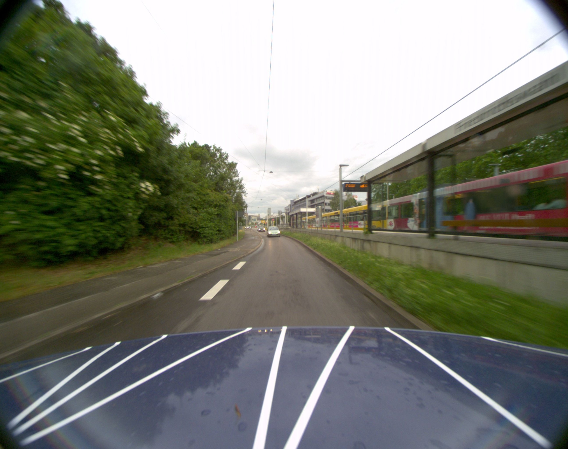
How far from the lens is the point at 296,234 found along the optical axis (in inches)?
900

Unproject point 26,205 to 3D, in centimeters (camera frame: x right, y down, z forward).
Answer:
(-615, -50, 474)

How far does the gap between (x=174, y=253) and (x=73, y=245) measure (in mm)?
4680

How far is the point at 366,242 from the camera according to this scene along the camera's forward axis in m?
9.00

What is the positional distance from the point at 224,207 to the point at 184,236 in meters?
3.61

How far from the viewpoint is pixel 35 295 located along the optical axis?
4.50m

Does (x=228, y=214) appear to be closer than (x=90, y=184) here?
No

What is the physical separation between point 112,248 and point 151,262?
1.57 metres

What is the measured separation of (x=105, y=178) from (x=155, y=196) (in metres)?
1.76

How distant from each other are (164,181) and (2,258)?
4463mm

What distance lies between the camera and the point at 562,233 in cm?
297

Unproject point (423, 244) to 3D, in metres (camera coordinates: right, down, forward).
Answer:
(3.86, 0.48, 5.56)

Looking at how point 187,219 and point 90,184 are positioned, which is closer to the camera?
point 90,184

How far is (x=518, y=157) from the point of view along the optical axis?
2381 cm

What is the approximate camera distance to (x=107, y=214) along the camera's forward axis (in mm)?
6115

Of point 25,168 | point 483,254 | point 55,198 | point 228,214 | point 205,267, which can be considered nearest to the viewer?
point 483,254

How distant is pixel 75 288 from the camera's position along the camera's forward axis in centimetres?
518

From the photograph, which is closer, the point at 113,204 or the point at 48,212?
the point at 48,212

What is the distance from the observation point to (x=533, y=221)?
758cm

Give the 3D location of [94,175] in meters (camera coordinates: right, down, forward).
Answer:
(-5.05, -1.36, 5.29)

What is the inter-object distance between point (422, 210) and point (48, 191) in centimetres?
1707

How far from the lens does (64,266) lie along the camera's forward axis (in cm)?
586

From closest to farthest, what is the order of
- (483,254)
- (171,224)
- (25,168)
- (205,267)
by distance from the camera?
(483,254) → (25,168) → (205,267) → (171,224)
